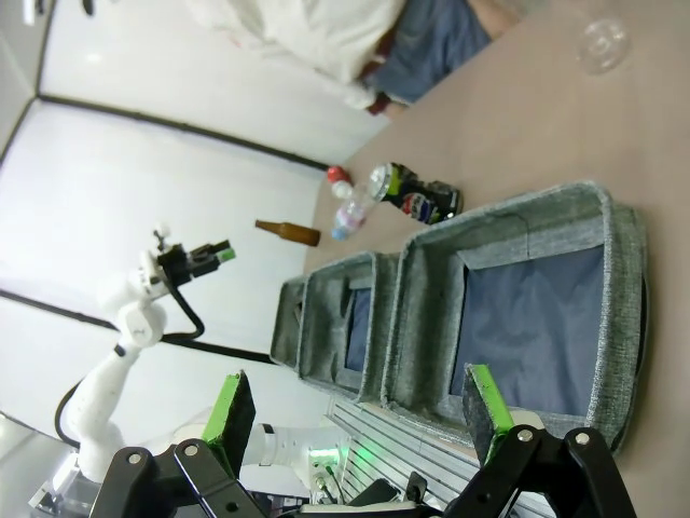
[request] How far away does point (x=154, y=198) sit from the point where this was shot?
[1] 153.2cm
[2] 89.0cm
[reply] [1] 153.2cm
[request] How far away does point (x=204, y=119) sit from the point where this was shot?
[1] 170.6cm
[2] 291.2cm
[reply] [1] 170.6cm
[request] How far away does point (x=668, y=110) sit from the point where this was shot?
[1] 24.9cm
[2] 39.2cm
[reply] [1] 24.9cm
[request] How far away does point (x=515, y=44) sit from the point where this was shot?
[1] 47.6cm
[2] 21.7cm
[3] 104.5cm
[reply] [1] 47.6cm
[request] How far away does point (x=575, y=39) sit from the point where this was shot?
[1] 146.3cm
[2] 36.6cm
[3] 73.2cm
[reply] [2] 36.6cm
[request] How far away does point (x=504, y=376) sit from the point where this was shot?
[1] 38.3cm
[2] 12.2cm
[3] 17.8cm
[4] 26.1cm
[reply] [1] 38.3cm
